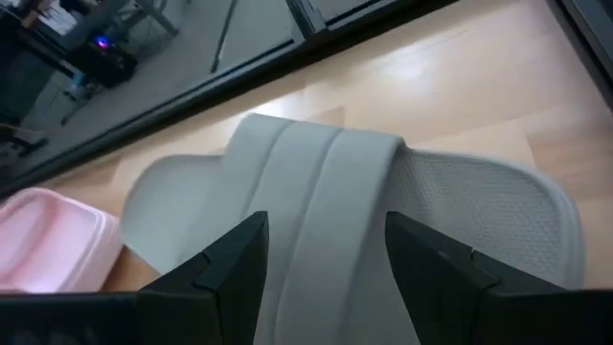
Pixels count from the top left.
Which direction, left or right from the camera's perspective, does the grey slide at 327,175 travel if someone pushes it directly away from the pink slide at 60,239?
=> Right
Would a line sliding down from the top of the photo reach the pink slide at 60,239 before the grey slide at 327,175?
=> No
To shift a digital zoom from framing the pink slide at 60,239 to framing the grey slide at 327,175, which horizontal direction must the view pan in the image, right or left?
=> Right
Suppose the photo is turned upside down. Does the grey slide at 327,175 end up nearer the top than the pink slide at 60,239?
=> No
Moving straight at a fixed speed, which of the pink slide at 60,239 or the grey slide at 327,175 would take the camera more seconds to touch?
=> The pink slide
